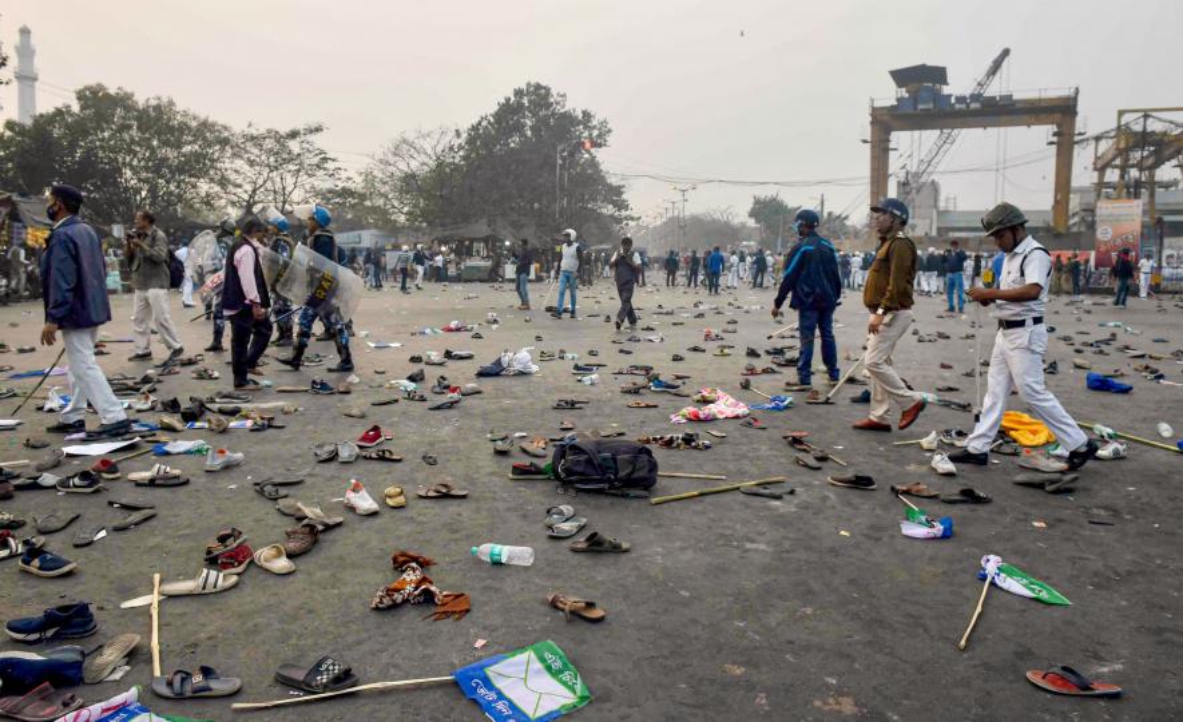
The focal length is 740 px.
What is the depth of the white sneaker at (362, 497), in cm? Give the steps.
Edges: (350, 480), (376, 513)
True size across the line of sight: about 26.6 cm
Size in pixels = sqrt((376 - 350)^2 + (513 - 480)^2) = 42 px
Distance = focal length * true size / size in pixels = 740 * 26.6 / 42 = 468.7 cm
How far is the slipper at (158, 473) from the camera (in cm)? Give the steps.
Edges: (126, 478), (181, 470)
True size across the line of sight: about 38.7 cm
Size in pixels = sqrt((181 - 126)^2 + (478 - 470)^2) = 56 px
Distance = focal length * true size / size in pixels = 740 * 38.7 / 56 = 511.4 cm
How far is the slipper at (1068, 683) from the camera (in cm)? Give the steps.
Edges: (1025, 677), (1122, 688)
True size across the line of sight: about 36.4 cm
Size in pixels = sqrt((1122 - 1025)^2 + (688 - 677)^2) = 98 px
Distance = focal length * true size / size in pixels = 740 * 36.4 / 98 = 274.9 cm
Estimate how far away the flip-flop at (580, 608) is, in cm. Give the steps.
Edges: (547, 598), (607, 616)
True size across the line of sight: about 27.6 cm
Size in pixels = sqrt((607 - 547)^2 + (616 - 598)^2) = 63 px
Distance = focal length * true size / size in pixels = 740 * 27.6 / 63 = 324.2 cm
